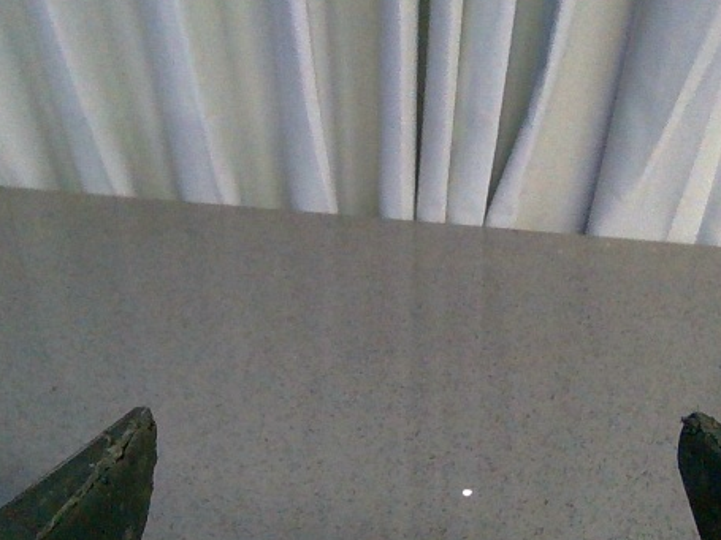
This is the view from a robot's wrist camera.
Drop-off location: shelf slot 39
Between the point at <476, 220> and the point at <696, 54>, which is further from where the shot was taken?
the point at <476, 220>

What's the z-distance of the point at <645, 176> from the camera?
575 mm

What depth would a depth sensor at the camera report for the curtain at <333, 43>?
629 mm

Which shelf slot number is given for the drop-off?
The drop-off is at shelf slot 39.

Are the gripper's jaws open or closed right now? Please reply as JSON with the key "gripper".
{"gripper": "open"}

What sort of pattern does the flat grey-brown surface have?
Fine dark speckles

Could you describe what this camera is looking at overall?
The camera looks across a mostly bare, greyish-brown surface with pale curtains hanging along its far side. Two dark gripper fingers poke in at the lower left and right corners, and a tiny white spot sits on the surface between them.

